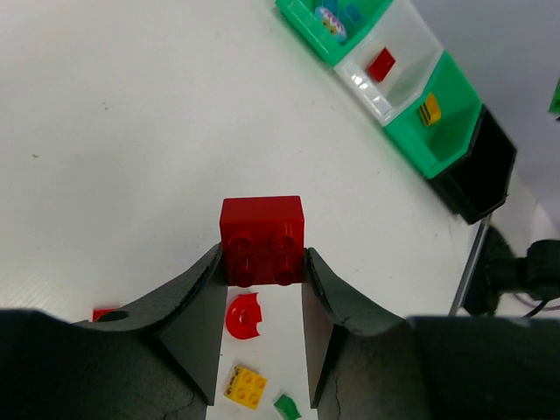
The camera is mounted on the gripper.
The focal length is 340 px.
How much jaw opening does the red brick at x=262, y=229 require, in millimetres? 31
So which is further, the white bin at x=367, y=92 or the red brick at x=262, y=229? white bin
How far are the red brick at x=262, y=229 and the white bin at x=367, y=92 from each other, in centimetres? 44.7
